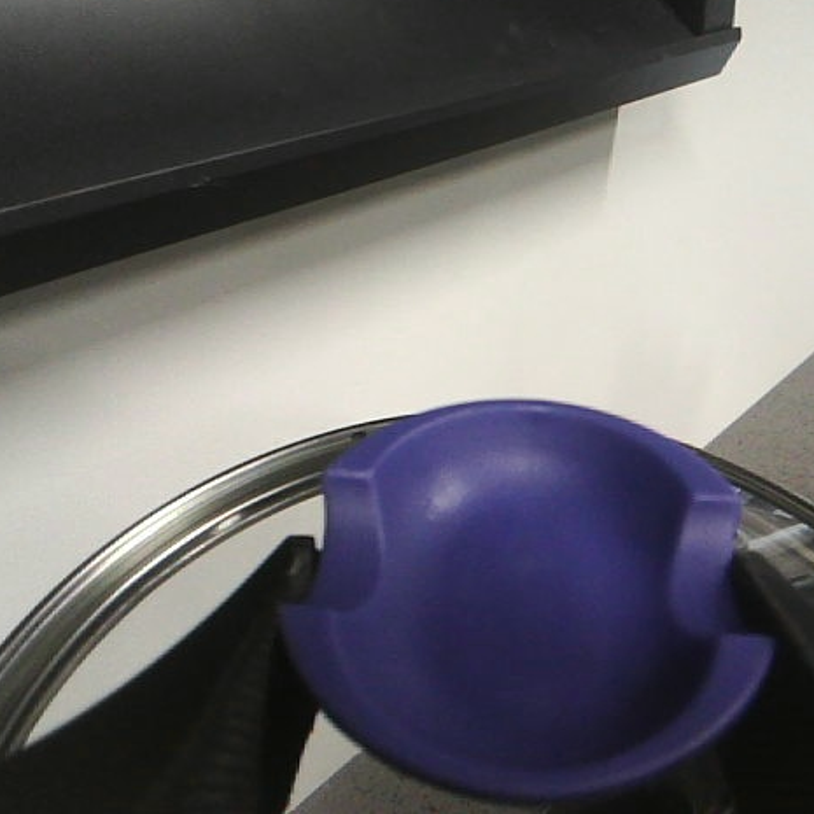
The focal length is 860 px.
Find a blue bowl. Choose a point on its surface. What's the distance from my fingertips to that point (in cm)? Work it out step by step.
Where the fingertips would meet: at (521, 604), depth ≈ 11.6 cm
Blue bowl: at (517, 625), depth ≈ 10.9 cm
Forward = object depth - fingertip depth = 10.9 - 11.6 = -0.7 cm
Right of the fingertips ≈ -0.1 cm
Down from the fingertips ≈ 0.1 cm
Straight-line distance = sqrt(forward^2 + right^2 + down^2) = sqrt((-0.7)^2 + (-0.1)^2 + 0.1^2) = 0.7 cm
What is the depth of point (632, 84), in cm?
41.1
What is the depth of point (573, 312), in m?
0.525
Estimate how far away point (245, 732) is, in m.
0.090
